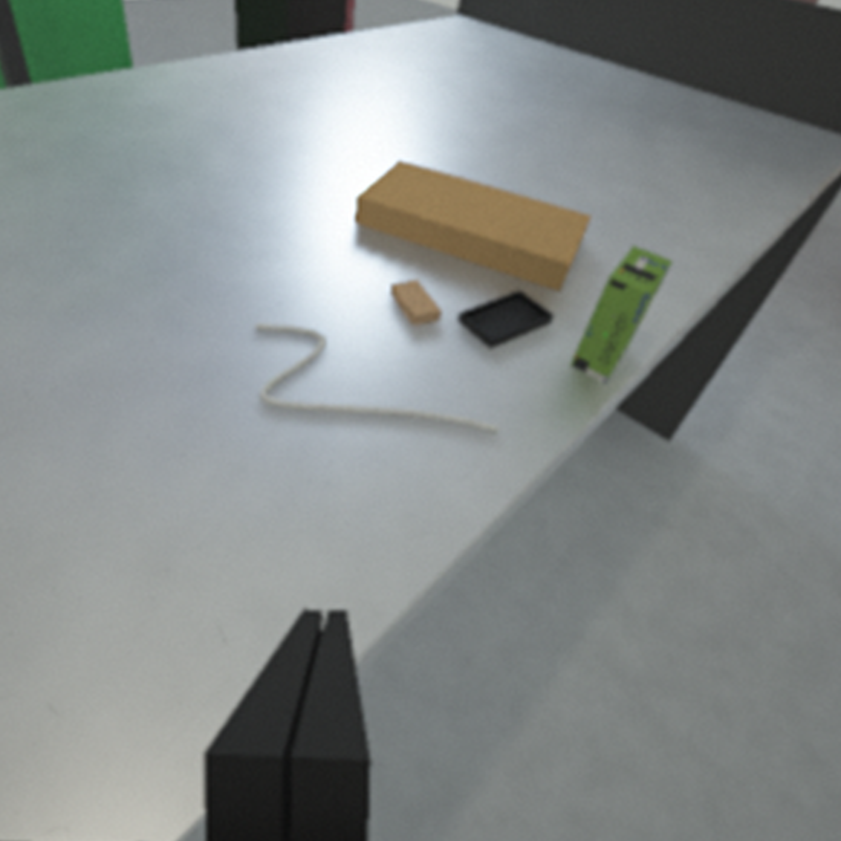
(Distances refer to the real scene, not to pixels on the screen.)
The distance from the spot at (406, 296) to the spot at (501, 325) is 9 cm.
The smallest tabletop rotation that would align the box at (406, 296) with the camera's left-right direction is 64°.
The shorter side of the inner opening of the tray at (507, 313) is 4 cm.
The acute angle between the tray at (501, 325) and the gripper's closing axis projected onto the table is 36°.
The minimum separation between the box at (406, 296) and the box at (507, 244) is 8 cm.
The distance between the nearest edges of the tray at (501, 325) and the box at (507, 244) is 4 cm.
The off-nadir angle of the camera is 44°.
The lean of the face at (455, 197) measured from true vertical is 90°.
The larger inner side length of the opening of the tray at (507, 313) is 8 cm.
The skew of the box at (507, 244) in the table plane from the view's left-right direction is 22°.
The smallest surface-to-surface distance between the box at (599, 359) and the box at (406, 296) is 12 cm.
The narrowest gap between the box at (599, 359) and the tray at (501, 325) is 4 cm.
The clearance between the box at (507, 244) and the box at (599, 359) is 6 cm.
